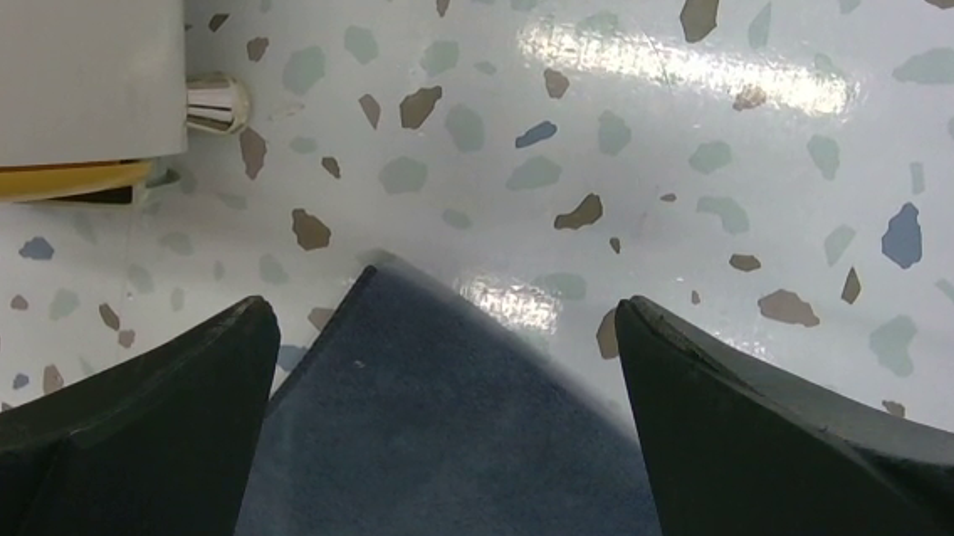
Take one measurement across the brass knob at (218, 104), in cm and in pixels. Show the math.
Real size ≈ 2.3 cm
Opposite edges: (218, 73), (218, 133)
Size in the image = 133 - 73 = 60 px
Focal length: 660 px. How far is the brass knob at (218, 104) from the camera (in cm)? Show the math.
Distance = focal length * real size / size in the image = 660 * 2.3 / 60 = 25.3 cm
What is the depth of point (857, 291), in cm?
22.8
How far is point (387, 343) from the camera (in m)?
0.255
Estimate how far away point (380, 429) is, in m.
0.266
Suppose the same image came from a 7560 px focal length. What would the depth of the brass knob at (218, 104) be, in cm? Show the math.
Distance = focal length * real size / size in the image = 7560 * 2.3 / 60 = 289.8 cm
